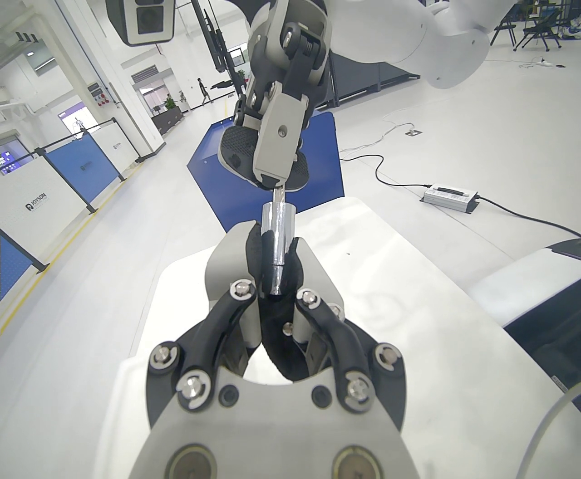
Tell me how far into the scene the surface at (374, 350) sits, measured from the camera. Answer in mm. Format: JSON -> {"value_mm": 74}
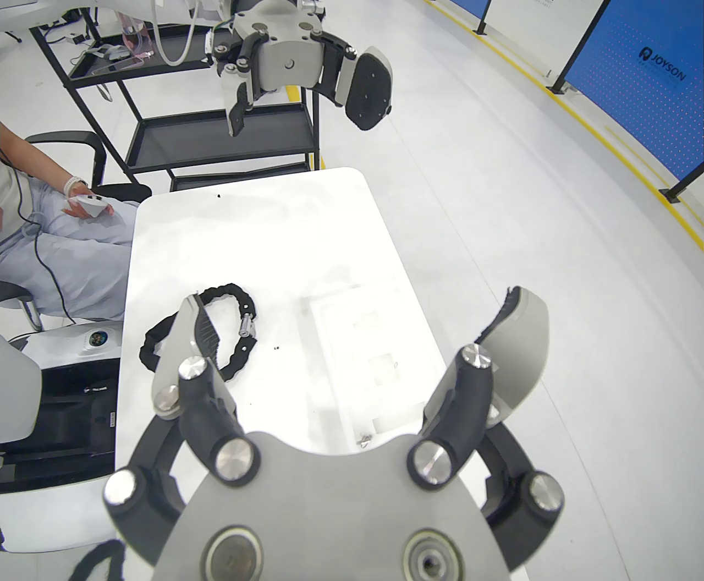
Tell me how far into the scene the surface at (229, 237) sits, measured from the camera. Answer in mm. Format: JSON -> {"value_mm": 613}
